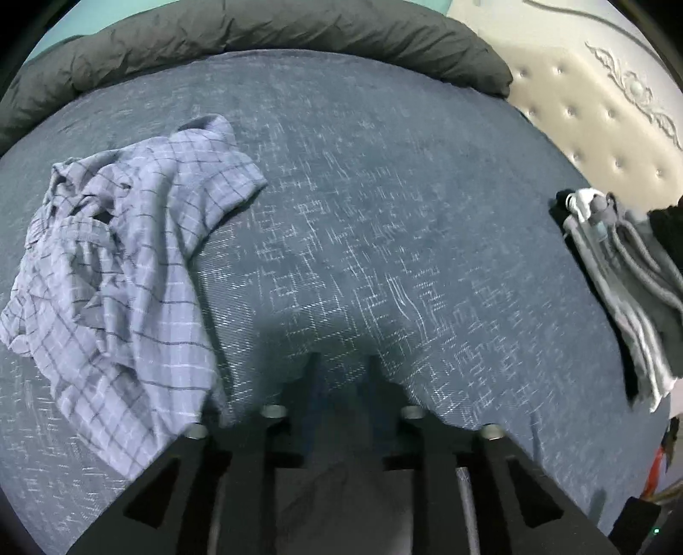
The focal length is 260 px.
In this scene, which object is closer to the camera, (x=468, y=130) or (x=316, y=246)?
(x=316, y=246)

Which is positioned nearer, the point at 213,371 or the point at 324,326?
the point at 213,371

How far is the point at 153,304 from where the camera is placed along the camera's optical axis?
97 millimetres

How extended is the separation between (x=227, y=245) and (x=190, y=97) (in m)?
0.253

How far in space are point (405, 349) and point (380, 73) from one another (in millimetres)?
483

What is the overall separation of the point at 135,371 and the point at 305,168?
0.595 ft

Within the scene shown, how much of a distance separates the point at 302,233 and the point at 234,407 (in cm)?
11.0

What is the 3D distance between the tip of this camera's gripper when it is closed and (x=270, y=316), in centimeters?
4.4

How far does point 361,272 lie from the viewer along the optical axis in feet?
0.537

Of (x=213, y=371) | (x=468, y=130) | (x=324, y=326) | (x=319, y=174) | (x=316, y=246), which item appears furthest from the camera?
(x=468, y=130)

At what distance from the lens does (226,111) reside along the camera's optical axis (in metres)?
0.216

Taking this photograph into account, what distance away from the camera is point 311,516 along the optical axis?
97 millimetres

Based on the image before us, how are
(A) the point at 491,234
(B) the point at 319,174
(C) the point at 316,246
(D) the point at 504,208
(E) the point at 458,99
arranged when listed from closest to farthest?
1. (C) the point at 316,246
2. (B) the point at 319,174
3. (A) the point at 491,234
4. (D) the point at 504,208
5. (E) the point at 458,99

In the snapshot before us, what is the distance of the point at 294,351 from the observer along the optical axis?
133 mm

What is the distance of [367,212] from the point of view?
0.188m

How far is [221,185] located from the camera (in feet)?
0.464

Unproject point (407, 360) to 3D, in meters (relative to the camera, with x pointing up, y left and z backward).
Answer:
(-0.037, -0.037, -0.146)

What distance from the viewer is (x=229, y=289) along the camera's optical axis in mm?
138

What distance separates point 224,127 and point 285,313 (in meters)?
0.136

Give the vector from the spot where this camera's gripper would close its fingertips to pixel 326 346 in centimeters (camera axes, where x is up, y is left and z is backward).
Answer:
(0.8, 0.8, -0.8)

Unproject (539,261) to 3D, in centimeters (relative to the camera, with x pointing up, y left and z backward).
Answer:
(3.6, -20.9, -22.6)

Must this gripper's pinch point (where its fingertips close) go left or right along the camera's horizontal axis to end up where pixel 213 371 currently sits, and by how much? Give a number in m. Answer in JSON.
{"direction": "left", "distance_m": 0.054}

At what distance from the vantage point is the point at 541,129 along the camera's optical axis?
493mm

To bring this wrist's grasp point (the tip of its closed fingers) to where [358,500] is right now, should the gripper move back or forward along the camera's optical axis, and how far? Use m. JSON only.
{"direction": "back", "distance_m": 0.025}

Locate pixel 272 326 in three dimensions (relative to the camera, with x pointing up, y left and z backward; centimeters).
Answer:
(-1.7, 3.6, -13.6)

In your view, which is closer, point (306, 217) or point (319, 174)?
point (306, 217)

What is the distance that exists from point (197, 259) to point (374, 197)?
0.135 meters
